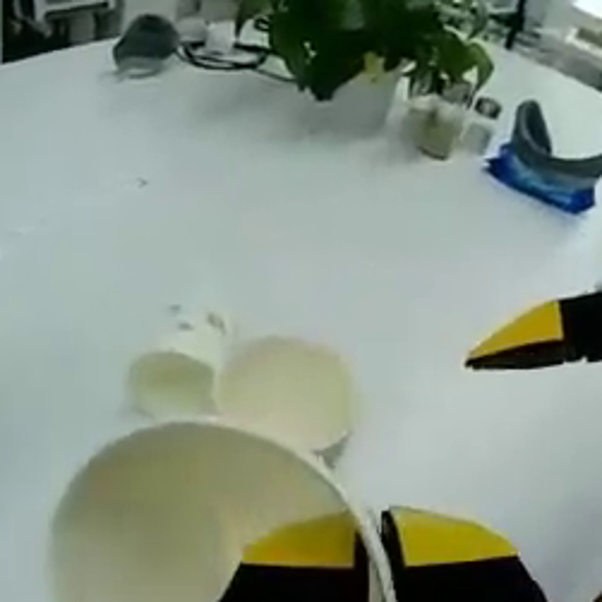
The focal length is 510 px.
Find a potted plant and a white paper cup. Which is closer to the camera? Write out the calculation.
Potted plant: at (360, 20), depth ≈ 62.8 cm
White paper cup: at (286, 387), depth ≈ 25.3 cm
Depths: 25.3 < 62.8
Closer to the camera: white paper cup
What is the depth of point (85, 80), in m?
0.76
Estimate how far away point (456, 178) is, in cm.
74.9
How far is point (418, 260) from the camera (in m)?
0.56
